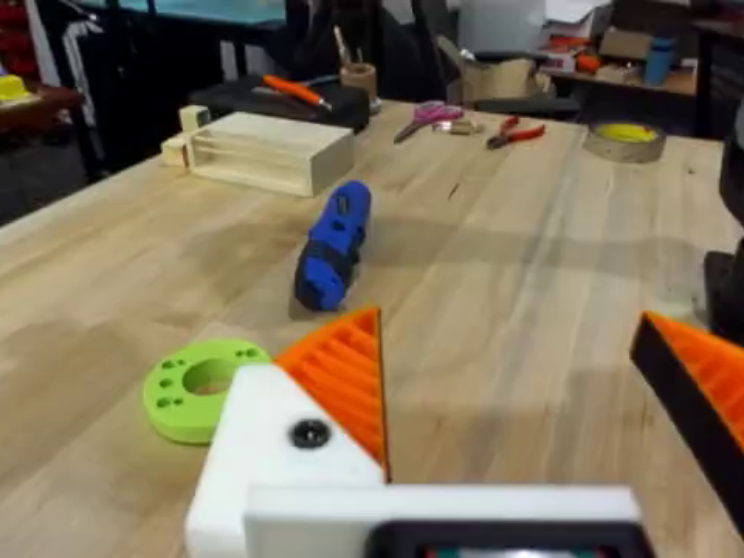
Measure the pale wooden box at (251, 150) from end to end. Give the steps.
Actual size ≈ 21.1 cm
Opposite edges: (190, 141), (351, 166)
Size in pixels = √((351 - 190)² + (166 - 141)²) = 163 px
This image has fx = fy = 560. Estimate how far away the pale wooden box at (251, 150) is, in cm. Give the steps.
Distance from the camera = focal length × actual size / size in pixels = 560 × 21.1 / 163 = 72.5 cm
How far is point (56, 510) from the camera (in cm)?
32.2
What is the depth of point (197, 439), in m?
0.354
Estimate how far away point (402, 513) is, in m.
0.101
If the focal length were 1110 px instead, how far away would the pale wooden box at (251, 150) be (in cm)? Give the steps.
Distance from the camera = focal length × actual size / size in pixels = 1110 × 21.1 / 163 = 143.7 cm
